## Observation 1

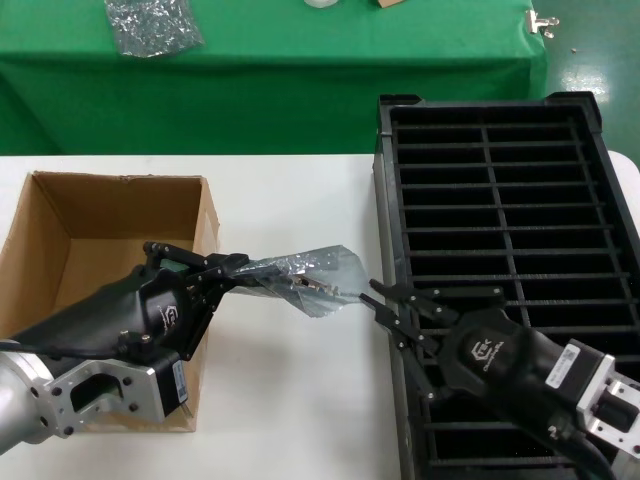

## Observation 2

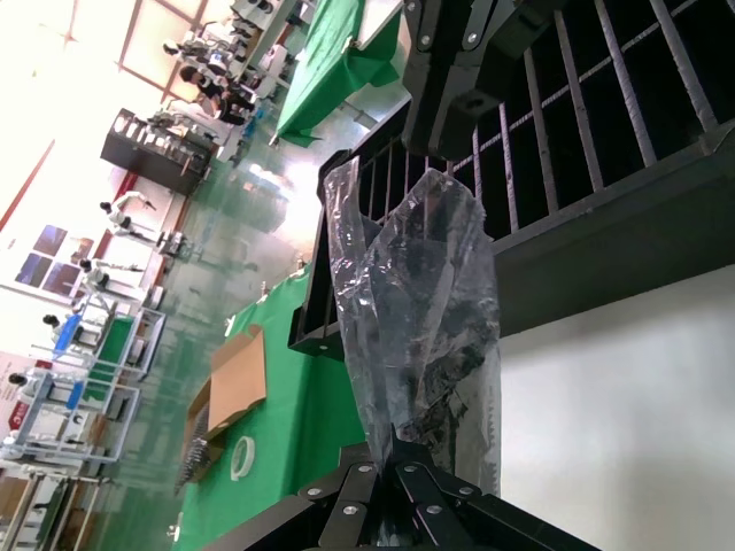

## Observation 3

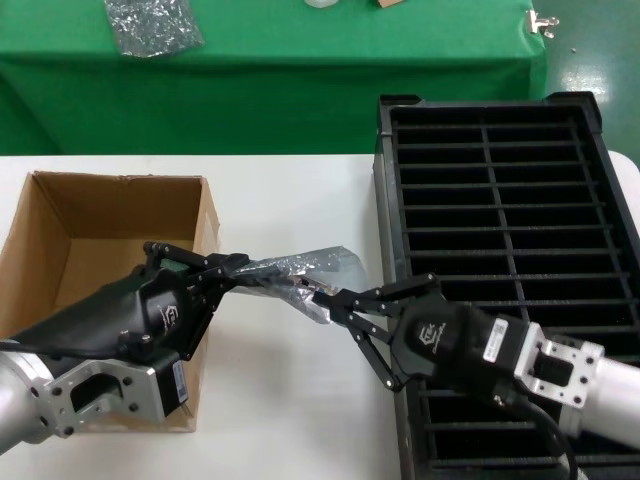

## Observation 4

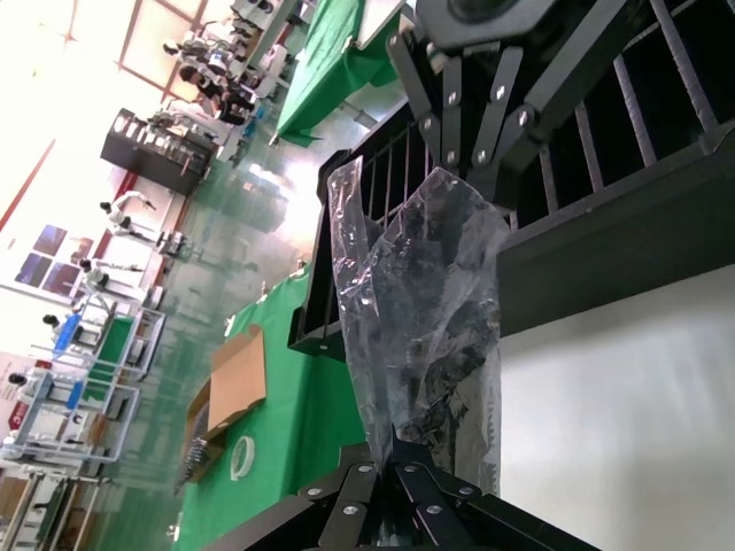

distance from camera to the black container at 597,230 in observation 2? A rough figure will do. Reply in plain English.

The camera is separated from the black container at 597,230 in observation 2 by 33 cm.

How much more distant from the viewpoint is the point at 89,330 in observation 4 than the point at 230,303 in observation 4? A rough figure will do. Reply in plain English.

How much farther the point at 89,330 in observation 4 is than the point at 230,303 in observation 4 from the camera: 197 cm.

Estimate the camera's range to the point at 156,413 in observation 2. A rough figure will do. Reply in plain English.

The estimated depth of the point at 156,413 in observation 2 from the camera is 503 cm.

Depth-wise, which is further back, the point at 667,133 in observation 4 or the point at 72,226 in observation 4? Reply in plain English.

When the point at 667,133 in observation 4 and the point at 72,226 in observation 4 are compared by camera distance, the farther is the point at 72,226 in observation 4.

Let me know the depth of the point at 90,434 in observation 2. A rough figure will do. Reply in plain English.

The distance from the camera to the point at 90,434 in observation 2 comes out to 601 cm.

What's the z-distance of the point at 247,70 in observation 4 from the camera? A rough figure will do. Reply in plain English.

The picture puts the point at 247,70 in observation 4 at a depth of 503 cm.

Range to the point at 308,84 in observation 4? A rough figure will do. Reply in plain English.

The distance from the camera to the point at 308,84 in observation 4 comes out to 185 cm.

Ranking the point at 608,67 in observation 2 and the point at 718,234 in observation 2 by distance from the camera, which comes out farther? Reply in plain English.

From the camera's viewpoint, the farther of the point at 608,67 in observation 2 and the point at 718,234 in observation 2 is the point at 608,67 in observation 2.

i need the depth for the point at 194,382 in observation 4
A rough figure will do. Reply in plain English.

The distance from the camera to the point at 194,382 in observation 4 comes out to 427 cm.

